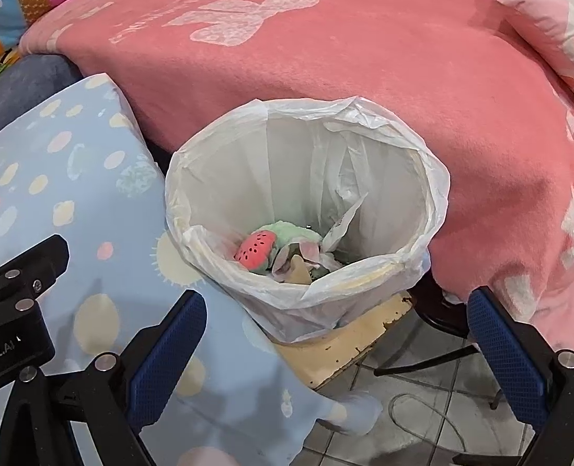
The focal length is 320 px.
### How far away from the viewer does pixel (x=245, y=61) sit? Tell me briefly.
It's roughly 384mm from the lens.

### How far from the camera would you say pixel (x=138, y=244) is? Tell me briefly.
278mm from the camera.

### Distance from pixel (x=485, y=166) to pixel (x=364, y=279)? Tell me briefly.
About 196mm apart.

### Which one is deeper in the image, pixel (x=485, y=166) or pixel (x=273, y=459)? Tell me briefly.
I'd go with pixel (x=485, y=166).

